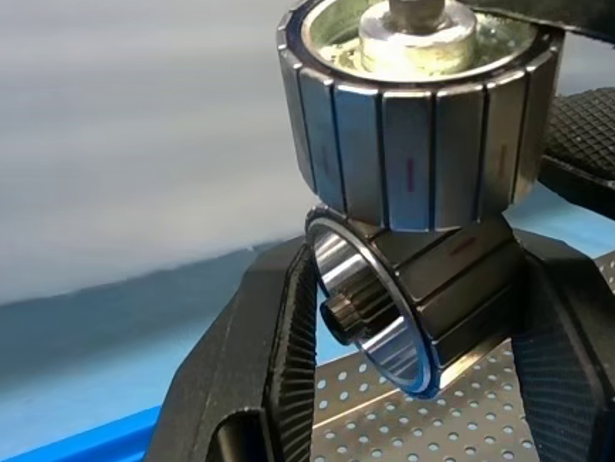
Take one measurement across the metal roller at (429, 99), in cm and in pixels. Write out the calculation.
Real size ~ 3.5 cm
Endpoints: (288, 107), (553, 92)
Apparent size = sqrt((553 - 288)**2 + (107 - 92)**2) = 265 px
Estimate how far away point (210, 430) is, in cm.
5.9
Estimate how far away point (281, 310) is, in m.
0.072
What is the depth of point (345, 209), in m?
0.079
